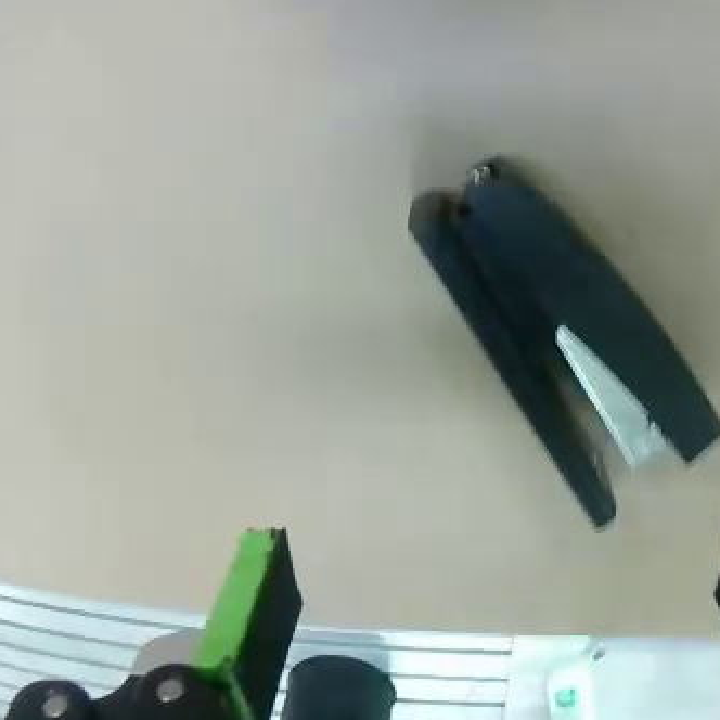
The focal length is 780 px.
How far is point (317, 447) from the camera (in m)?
0.276
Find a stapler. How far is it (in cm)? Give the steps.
Position in the image: (541, 298)
Opposite edges: (498, 369), (627, 289)
Size in the image = √((627 − 498)² + (369 − 289)²) = 152 px
Real size ≈ 4.4 cm
Depth = focal length × real size ÷ size in the image = 780 × 4.4 ÷ 152 = 22.6 cm
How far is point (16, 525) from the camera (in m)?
0.298
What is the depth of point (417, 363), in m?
0.261
